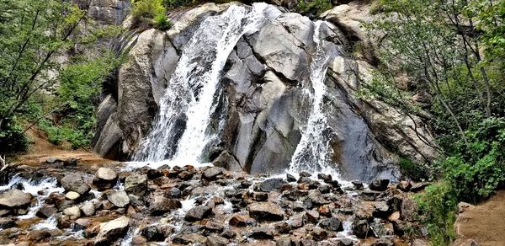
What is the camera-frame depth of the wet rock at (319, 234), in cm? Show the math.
Opposite edges: (310, 233), (328, 233)
True size across the view ≈ 37.0 cm
Size in pixels = 328 − 310 = 18 px
Focal length ≈ 320 px
Depth = focal length × true size ÷ size in pixels = 320 × 37.0 ÷ 18 = 657.8 cm
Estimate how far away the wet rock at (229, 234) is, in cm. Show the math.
Opposite edges: (222, 232), (236, 235)
True size across the view ≈ 30.5 cm
Size in pixels = √((236 − 222)² + (235 − 232)²) = 14 px
Depth = focal length × true size ÷ size in pixels = 320 × 30.5 ÷ 14 = 697.1 cm
